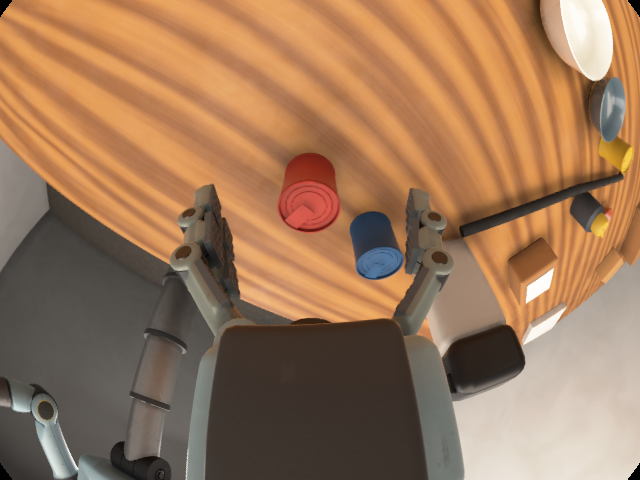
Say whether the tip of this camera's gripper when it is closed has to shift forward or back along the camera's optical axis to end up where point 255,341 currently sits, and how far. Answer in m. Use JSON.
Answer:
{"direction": "back", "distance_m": 0.110}

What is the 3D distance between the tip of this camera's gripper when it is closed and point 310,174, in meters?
0.048

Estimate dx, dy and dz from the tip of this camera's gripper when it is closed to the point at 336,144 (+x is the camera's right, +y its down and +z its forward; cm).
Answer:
(1.9, -6.9, 6.6)

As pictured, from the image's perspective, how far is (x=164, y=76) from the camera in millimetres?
148

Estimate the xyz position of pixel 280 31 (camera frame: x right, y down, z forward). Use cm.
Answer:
(-3.2, -17.0, 13.7)

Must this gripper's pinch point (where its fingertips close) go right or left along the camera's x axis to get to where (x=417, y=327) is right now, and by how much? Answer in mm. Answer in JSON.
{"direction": "right", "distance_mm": 39}

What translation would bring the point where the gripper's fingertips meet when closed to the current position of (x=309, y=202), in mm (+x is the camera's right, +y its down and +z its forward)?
(-5, -8, 45)

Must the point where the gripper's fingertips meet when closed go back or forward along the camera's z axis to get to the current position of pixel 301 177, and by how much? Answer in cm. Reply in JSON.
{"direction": "forward", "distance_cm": 3.5}

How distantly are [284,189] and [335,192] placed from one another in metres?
0.040

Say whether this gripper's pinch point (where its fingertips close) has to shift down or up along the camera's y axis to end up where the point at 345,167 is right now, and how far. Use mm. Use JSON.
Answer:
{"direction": "up", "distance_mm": 51}

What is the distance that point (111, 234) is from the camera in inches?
48.66

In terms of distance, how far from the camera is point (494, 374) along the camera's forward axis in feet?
0.488

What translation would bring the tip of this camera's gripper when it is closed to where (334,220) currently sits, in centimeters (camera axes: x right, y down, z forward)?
(1.6, 0.6, 5.4)

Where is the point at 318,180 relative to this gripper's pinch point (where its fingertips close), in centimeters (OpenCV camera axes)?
(0.2, -2.4, 3.3)

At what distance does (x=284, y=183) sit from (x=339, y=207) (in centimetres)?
5.1

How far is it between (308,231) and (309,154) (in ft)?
0.243

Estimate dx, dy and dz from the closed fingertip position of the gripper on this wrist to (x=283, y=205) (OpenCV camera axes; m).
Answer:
(-0.027, -0.006, 0.046)

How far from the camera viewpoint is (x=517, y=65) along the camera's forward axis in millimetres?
132

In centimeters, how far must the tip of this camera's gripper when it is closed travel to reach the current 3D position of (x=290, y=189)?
4.5

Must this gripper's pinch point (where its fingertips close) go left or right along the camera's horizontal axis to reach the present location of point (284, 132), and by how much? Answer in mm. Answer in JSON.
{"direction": "left", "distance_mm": 30}
